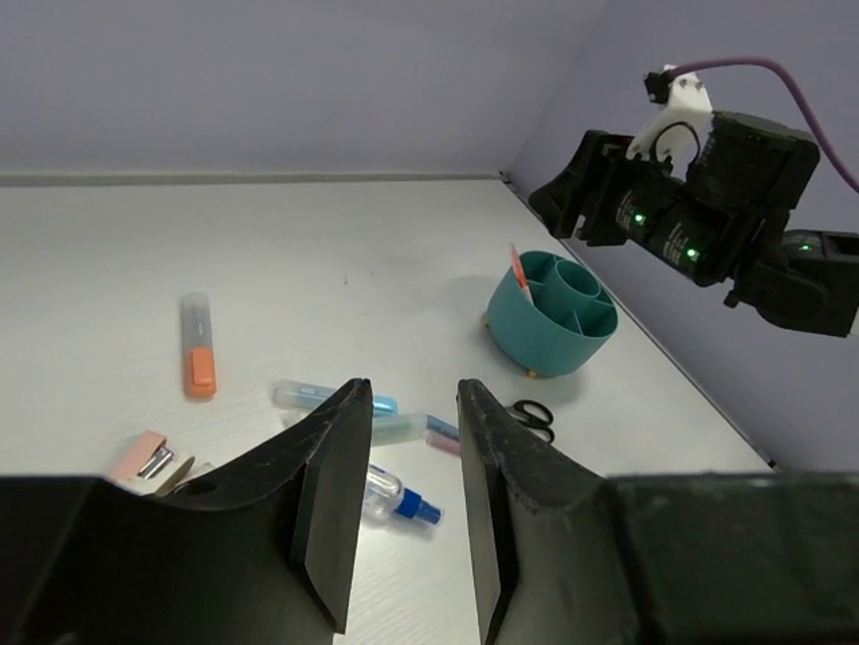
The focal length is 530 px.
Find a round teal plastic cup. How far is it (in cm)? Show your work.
Location: (553, 335)
Edges: (504, 274), (593, 354)
Apparent size = √((593 - 504)² + (354 - 274)²) = 120 px
Real size ≈ 14.2 cm
Distance = focal length · real size / apparent size = 530 · 14.2 / 120 = 62.7 cm
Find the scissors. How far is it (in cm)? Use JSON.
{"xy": [532, 415], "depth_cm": 60.7}
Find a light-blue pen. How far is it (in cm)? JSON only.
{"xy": [290, 393], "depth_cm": 48.8}
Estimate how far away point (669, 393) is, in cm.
75.9
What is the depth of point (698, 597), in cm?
3.0
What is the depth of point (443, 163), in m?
0.94
